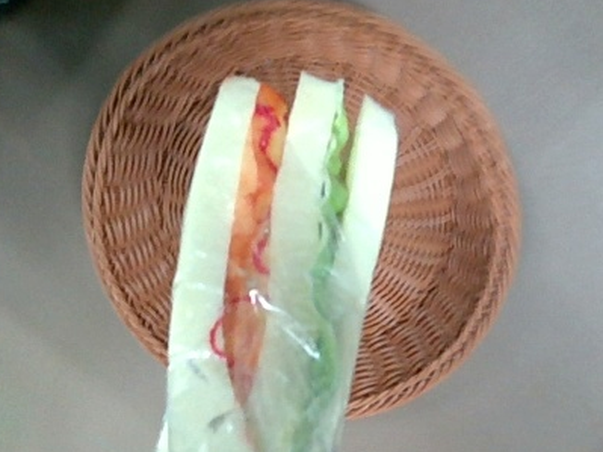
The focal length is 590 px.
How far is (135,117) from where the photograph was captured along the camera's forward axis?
398 mm

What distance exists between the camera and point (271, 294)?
0.140 meters

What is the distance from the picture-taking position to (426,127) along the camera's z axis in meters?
0.389

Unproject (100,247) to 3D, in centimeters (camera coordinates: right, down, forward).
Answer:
(-14.2, 1.5, 42.7)

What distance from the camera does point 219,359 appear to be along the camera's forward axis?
0.133 metres

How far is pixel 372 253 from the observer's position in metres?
0.149

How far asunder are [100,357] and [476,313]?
1.074 ft

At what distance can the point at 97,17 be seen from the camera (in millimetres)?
422

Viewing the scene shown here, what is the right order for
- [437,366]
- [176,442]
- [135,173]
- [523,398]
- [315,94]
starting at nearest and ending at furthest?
[176,442] → [315,94] → [437,366] → [135,173] → [523,398]

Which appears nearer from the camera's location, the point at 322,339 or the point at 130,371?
the point at 322,339

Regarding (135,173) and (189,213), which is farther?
(135,173)

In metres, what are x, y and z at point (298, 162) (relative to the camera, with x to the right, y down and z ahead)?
(-0.001, -0.017, 0.162)

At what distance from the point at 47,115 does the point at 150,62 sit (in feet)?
0.417

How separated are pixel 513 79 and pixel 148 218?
27.9 cm

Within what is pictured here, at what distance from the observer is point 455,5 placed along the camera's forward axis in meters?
0.374

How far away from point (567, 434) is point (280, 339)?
0.423 meters

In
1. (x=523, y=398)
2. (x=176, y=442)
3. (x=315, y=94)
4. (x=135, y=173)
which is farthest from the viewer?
(x=523, y=398)

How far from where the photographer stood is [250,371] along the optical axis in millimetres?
131

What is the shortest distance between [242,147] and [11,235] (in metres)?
0.399

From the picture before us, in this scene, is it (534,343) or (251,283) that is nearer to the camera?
(251,283)

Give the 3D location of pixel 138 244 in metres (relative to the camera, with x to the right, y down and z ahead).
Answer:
(-0.121, 0.014, 0.448)

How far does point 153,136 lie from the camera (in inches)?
16.57

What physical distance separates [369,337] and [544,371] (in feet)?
0.467
